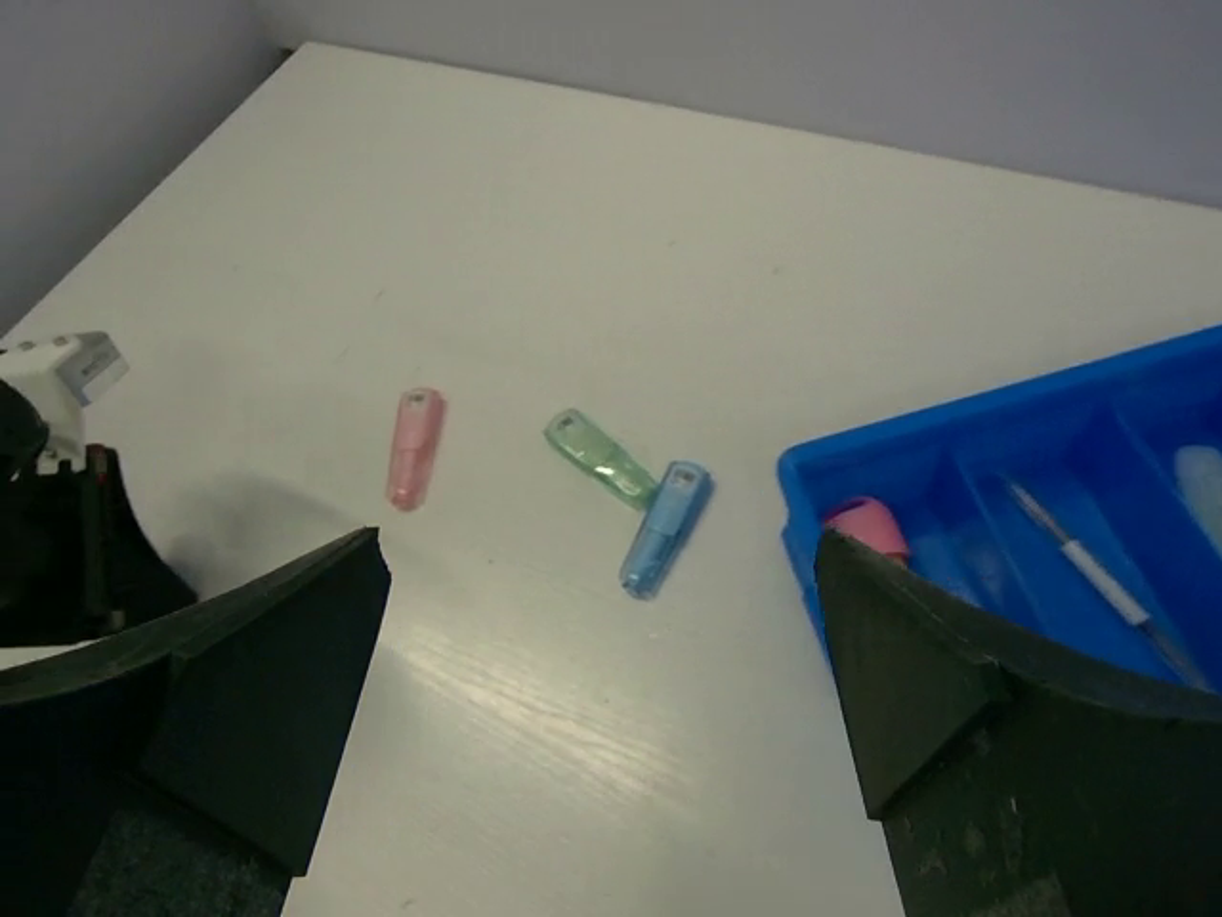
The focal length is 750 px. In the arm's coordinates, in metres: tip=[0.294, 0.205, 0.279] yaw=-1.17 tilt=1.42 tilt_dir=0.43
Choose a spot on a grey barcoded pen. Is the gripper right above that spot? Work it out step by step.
Grey barcoded pen: at (1083, 562)
Where the gripper would land: (715, 765)
Gap right in the image ≈ 0.194 m
Gap up in the image ≈ 0.089 m
Image right, in the arm's axes = (cos(yaw), sin(yaw)) = (cos(-1.17), sin(-1.17)) = (0.390, -0.921)
Image up, in the arm's axes = (-sin(yaw), cos(yaw)) = (0.921, 0.390)
Move = gap right · image right + gap up · image up = 0.194 · (0.390, -0.921) + 0.089 · (0.921, 0.390) = (0.158, -0.144) m
Target = tip + move = (0.294, 0.205) + (0.158, -0.144) = (0.452, 0.061) m
Distance to move = √(0.158² + (-0.144)²) = 0.214 m
Lined up (within 0.02 m)? 0.214 ≥ 0.02, so no
